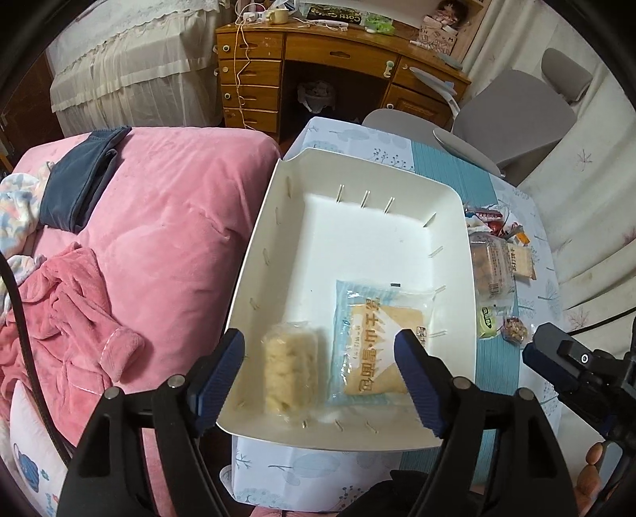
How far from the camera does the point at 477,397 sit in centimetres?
6.4

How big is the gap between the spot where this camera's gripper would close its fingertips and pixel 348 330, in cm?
15.0

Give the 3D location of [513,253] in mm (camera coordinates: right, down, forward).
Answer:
(365, -30, 349)

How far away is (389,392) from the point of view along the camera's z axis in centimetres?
24.7

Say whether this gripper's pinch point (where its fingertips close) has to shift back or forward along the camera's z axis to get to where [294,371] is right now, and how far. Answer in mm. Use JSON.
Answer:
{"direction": "forward", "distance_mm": 101}

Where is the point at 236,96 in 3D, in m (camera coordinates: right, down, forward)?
(-0.418, -0.902, 0.992)

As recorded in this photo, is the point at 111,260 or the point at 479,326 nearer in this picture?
the point at 479,326

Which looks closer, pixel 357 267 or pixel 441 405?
pixel 441 405

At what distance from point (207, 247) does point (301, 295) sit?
267 mm

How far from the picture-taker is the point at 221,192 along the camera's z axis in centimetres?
49.5

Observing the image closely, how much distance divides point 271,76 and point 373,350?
122.4 cm

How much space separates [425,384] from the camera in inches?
3.08

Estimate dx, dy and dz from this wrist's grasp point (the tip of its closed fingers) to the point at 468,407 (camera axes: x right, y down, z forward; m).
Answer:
(0.050, 0.011, -0.070)

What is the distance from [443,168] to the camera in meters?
0.444

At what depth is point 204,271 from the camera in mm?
444

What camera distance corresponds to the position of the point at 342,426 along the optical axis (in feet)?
0.752

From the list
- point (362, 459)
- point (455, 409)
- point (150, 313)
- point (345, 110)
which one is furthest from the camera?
point (345, 110)

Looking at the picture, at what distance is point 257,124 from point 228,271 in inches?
41.86

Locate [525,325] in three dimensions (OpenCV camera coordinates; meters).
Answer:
(0.394, 0.104, 0.331)

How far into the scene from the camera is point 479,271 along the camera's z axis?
305mm

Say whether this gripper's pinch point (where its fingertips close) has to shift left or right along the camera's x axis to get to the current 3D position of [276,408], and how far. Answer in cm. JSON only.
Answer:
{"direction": "left", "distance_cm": 4.2}

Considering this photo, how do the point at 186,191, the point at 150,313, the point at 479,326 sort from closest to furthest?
the point at 479,326
the point at 150,313
the point at 186,191

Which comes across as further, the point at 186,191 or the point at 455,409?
the point at 186,191

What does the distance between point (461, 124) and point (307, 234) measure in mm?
920

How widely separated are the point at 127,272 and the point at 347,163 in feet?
1.541

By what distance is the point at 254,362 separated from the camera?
25.4 cm

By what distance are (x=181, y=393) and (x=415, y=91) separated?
1262 millimetres
